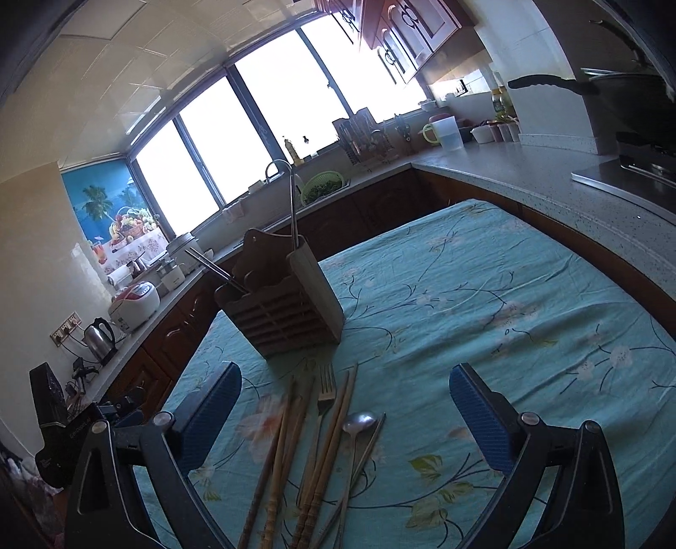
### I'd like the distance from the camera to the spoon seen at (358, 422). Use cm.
21.4 cm

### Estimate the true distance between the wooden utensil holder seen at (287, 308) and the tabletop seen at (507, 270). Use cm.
28.6 cm

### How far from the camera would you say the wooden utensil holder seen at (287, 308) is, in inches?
12.7 in

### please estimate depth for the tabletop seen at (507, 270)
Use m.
0.285 m

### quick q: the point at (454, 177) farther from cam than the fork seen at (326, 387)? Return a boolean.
true

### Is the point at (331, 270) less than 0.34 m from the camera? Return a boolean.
false

